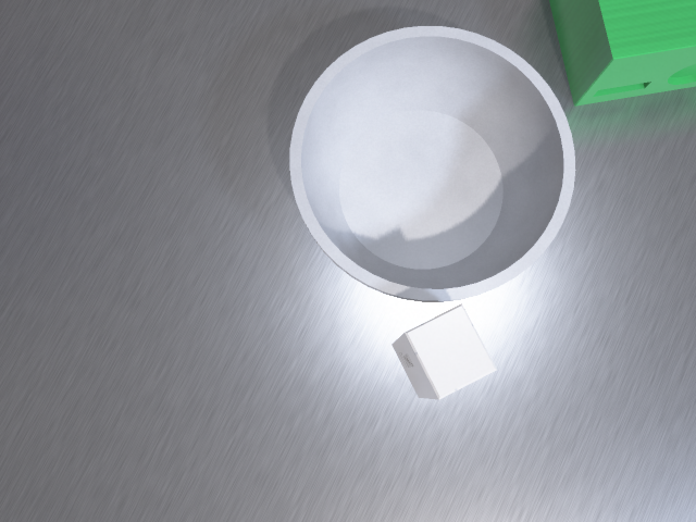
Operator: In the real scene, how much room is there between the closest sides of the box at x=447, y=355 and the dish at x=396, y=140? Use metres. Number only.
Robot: 0.004
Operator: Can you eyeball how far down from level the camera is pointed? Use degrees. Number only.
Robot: 80
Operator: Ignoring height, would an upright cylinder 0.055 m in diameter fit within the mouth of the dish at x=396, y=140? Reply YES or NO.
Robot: YES
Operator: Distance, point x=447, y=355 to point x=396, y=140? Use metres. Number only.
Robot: 0.128
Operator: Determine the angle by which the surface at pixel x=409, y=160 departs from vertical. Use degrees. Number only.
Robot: 90
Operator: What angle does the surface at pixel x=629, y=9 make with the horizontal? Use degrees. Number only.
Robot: 0
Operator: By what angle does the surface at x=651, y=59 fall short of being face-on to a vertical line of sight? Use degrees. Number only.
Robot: 90
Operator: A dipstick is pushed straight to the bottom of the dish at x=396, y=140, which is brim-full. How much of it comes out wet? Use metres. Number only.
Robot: 0.046
